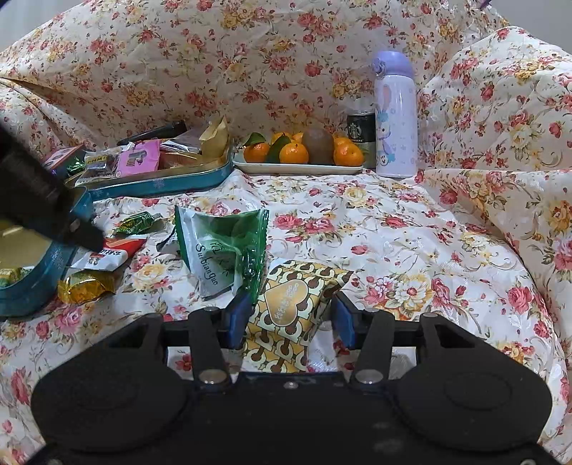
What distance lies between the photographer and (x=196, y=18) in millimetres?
304

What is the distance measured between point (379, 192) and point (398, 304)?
7.10 inches

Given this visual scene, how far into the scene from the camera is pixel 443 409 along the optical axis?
40 mm

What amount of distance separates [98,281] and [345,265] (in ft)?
0.624

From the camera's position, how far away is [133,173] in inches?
12.27

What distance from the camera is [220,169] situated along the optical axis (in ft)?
1.062

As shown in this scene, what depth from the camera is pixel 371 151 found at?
39.4cm

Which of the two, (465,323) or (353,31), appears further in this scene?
(353,31)

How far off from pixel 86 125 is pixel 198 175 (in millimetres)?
354

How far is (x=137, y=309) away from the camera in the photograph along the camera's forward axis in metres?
0.157

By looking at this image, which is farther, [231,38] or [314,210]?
[231,38]

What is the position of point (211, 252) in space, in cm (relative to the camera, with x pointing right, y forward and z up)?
(-5.0, 16.1, -1.1)

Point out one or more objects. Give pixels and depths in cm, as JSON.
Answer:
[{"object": "green-and-white bag", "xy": [222, 250], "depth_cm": 16.3}, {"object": "yellow patterned pouch", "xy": [290, 311], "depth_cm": 12.1}]

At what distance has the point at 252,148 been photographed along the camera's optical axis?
36.0 cm

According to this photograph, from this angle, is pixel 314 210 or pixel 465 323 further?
pixel 314 210

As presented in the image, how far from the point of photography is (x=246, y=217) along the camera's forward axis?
0.163m

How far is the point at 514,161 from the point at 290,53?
354 millimetres

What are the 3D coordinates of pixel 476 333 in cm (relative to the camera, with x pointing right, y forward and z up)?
(12.0, 13.5, -6.4)
